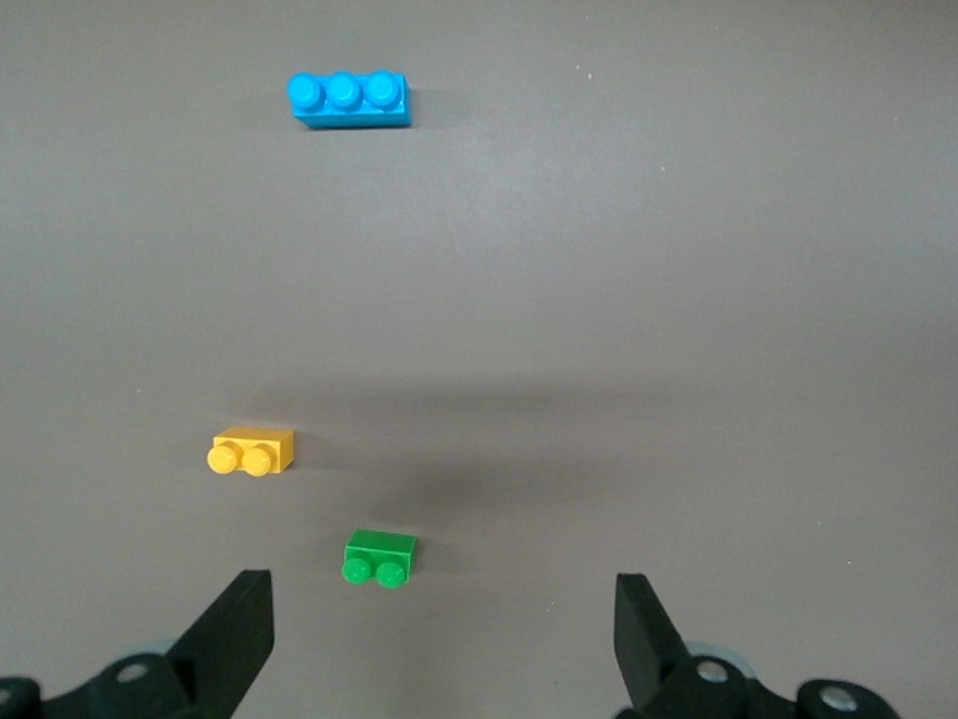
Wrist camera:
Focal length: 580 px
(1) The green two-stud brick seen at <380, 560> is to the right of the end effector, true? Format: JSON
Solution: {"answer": false}
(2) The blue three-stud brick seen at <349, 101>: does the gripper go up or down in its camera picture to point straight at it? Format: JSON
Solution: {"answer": "up"}
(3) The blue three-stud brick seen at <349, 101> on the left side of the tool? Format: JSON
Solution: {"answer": true}
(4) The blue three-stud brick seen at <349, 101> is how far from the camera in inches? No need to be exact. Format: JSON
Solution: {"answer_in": 19}
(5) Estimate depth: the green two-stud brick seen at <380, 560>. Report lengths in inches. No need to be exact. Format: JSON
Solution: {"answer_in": 21}
